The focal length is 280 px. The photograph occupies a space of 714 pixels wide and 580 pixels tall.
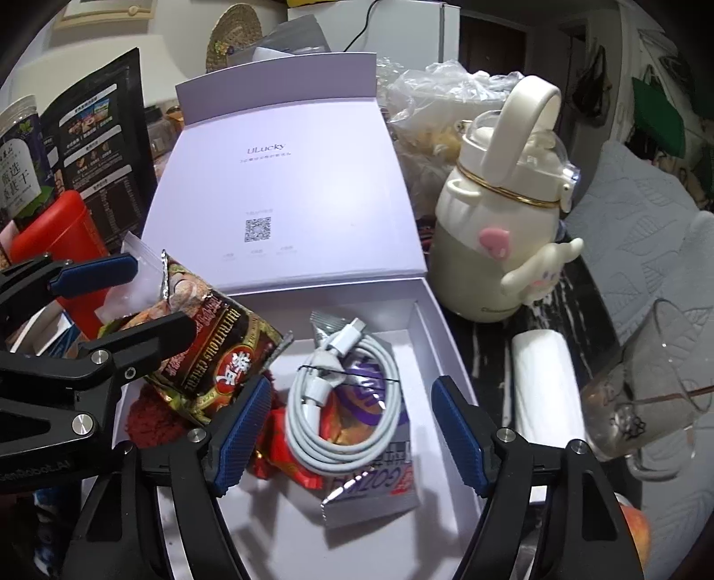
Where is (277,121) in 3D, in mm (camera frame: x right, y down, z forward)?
(-73, -181, 220)

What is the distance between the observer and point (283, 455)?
112 mm

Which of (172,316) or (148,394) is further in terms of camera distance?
(148,394)

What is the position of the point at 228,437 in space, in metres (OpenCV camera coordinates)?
(-0.038, 0.041, 0.073)

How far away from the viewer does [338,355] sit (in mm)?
136

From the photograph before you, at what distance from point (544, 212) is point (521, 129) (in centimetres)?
5.8

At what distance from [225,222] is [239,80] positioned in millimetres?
180

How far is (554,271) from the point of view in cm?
14.7

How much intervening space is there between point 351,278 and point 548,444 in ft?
0.553

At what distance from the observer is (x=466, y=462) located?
72 millimetres

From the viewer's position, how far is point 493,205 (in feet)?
0.472

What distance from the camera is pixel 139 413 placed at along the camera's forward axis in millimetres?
117

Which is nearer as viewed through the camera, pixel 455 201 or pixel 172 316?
pixel 172 316

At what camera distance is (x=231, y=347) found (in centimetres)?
12.4

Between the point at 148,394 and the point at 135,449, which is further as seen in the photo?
the point at 148,394

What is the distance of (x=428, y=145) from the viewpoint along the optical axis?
0.244 m

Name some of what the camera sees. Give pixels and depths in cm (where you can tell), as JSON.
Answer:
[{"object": "cream bottle", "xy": [491, 250], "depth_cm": 15.4}, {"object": "white coiled cable", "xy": [297, 424]}, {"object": "box lid", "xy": [286, 179], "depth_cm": 19.5}, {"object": "silver sachet", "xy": [375, 491], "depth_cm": 11.4}, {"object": "purple packet", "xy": [371, 393], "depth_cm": 13.5}, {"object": "white roll", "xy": [545, 393], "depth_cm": 14.6}]

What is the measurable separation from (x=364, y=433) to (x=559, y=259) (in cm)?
16.4
